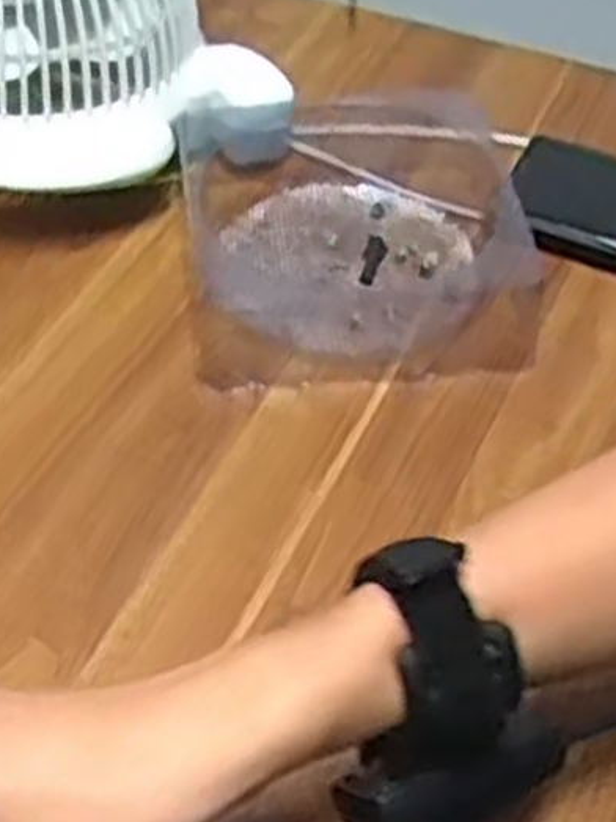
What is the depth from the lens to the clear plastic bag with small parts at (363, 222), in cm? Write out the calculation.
Edges: (189, 259), (546, 259)
Real size parallel to the image plane ≈ 18.9 cm
Size in pixels = 546 − 189 = 357 px
Focal length ≈ 1240 px
Depth = focal length × real size / size in pixels = 1240 × 18.9 / 357 = 65.6 cm
